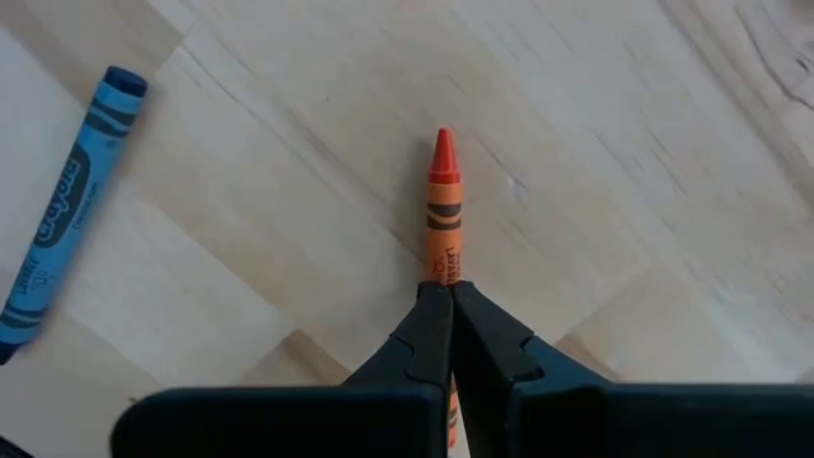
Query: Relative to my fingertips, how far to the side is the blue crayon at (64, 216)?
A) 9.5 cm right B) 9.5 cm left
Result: B) 9.5 cm left
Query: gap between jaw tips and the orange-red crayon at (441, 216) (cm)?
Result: 2.3 cm
